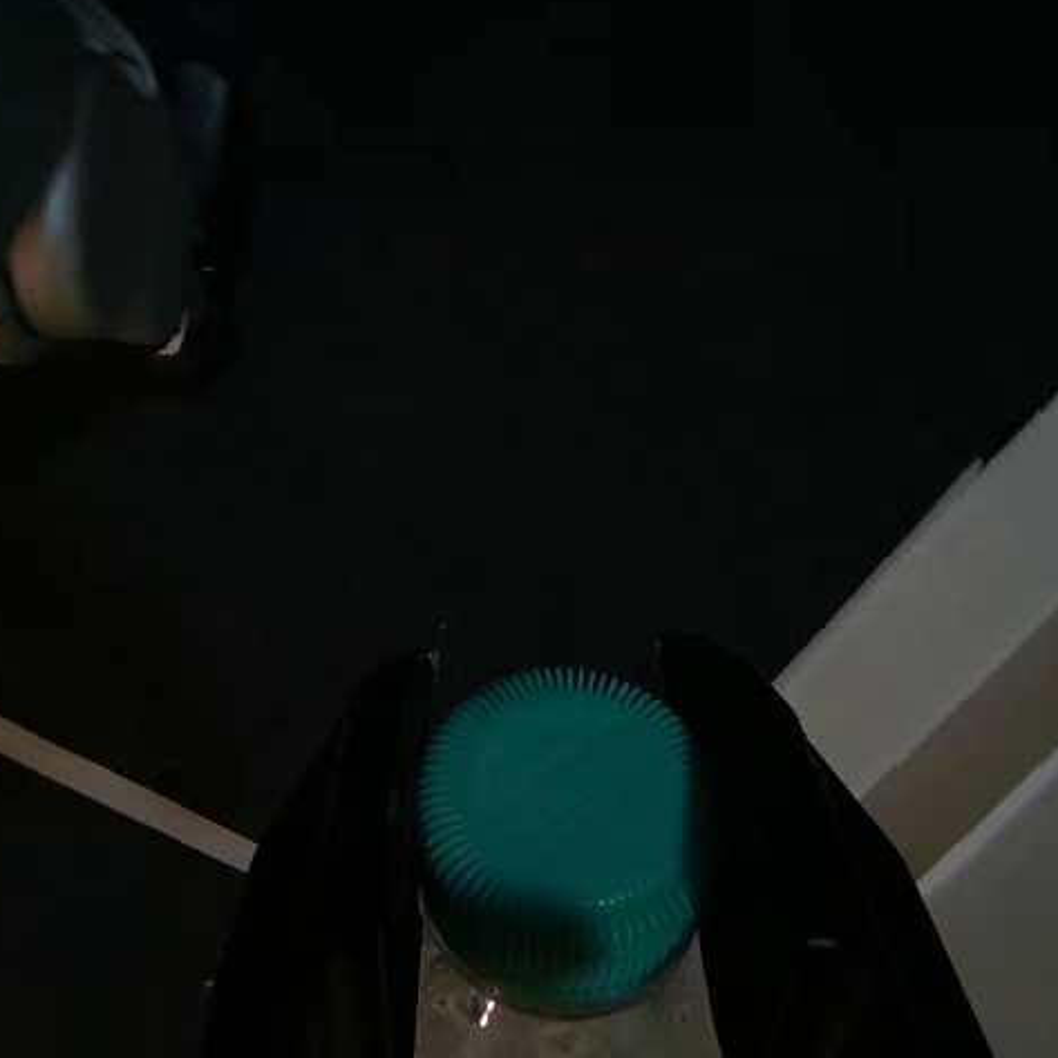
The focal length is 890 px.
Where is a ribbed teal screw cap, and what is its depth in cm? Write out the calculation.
Location: (558, 819)
Edge pixels: (423, 842), (701, 842)
Size in pixels = 701 - 423 = 278 px
Physical size ≈ 2.5 cm
Distance = focal length · physical size / size in pixels = 890 · 2.5 / 278 = 8.0 cm
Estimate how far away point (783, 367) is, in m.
0.563
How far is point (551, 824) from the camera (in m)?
0.079
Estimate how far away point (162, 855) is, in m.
0.666
